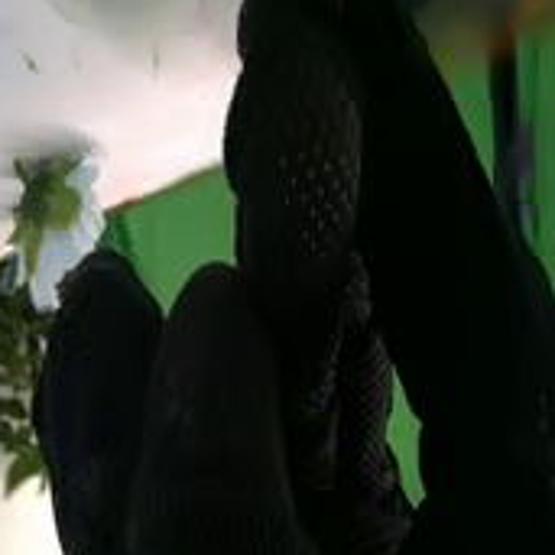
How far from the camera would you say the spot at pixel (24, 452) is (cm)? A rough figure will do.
Maybe 239 cm.
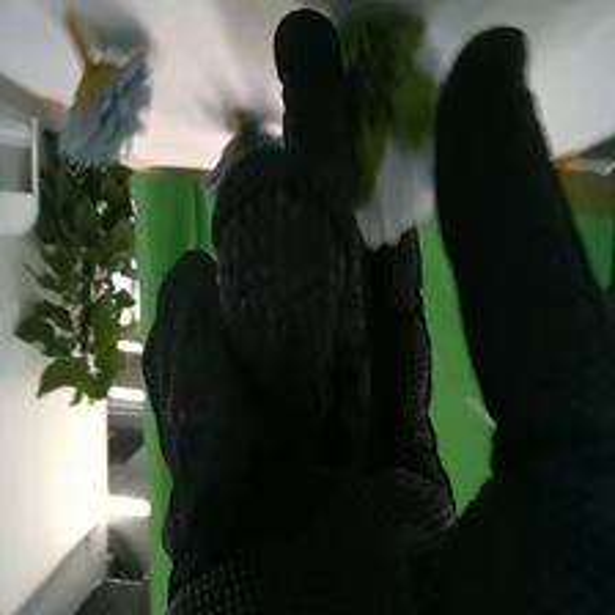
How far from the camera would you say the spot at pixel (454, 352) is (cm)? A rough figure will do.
Maybe 107 cm.
